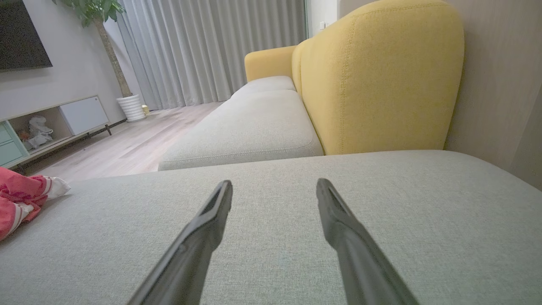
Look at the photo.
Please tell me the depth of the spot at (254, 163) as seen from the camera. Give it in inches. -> 19.5 inches
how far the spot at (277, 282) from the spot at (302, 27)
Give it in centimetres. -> 386.3 centimetres
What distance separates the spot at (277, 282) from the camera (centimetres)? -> 21.4 centimetres
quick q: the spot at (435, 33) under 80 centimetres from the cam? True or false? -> true
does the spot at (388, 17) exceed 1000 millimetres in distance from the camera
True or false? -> false
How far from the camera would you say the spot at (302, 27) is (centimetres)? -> 323.6 centimetres
